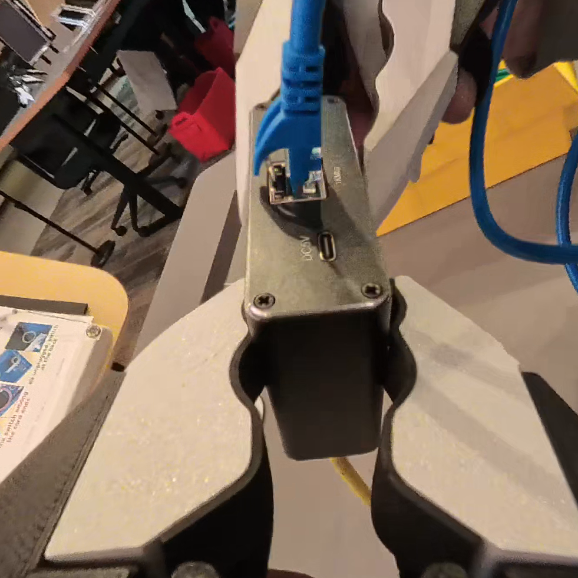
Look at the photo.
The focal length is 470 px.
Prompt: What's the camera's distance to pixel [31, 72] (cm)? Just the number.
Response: 258.3

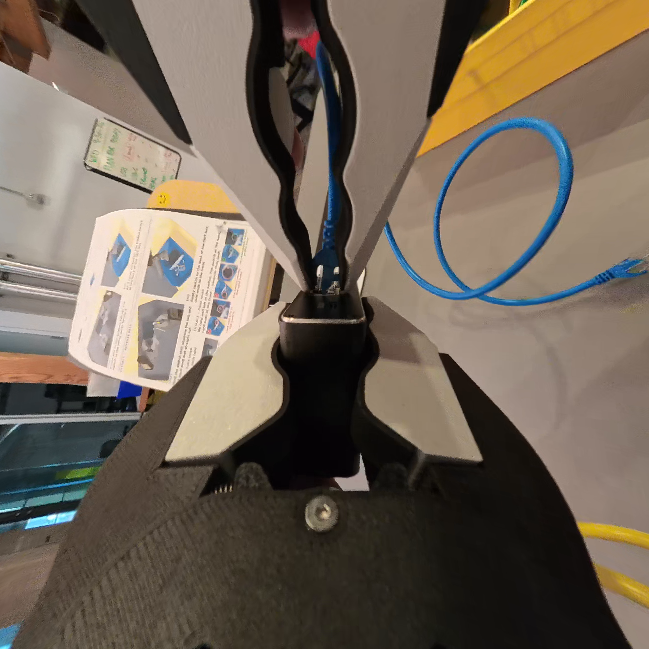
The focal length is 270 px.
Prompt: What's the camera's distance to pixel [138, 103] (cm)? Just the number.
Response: 470.7

